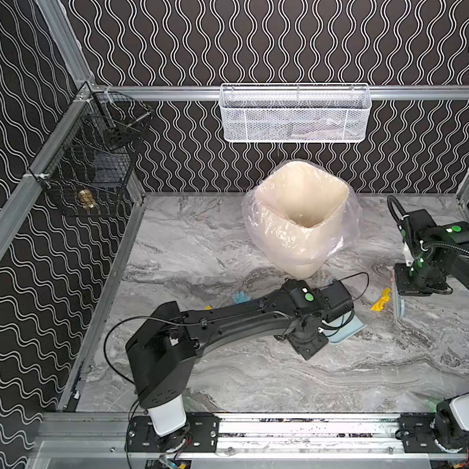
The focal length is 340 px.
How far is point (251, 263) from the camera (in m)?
1.050
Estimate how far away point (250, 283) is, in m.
1.006
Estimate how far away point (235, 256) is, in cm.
106.8
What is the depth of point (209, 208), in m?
1.201
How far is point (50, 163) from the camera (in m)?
0.746
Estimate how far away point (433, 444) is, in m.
0.743
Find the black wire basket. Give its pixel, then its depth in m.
(89, 165), 0.941 m
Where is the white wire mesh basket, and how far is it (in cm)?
(286, 113), 104.4 cm
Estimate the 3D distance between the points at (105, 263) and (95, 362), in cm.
30.2
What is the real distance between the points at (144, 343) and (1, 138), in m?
0.525
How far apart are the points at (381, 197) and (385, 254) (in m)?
0.265
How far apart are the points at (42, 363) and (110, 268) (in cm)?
36.6
